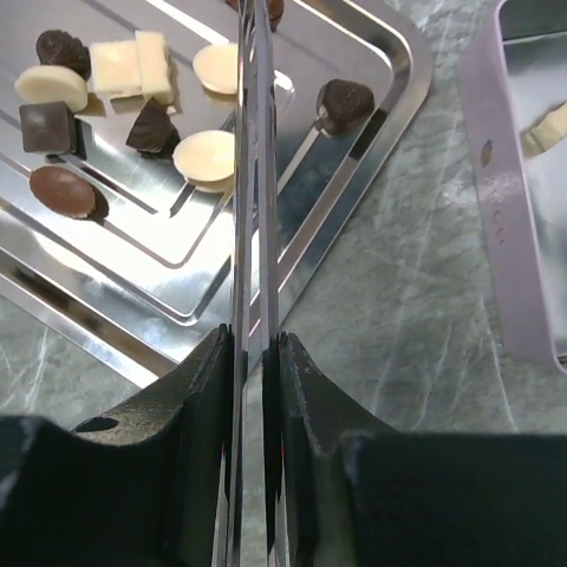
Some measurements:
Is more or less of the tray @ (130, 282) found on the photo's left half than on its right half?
More.

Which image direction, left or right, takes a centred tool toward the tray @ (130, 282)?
Left.

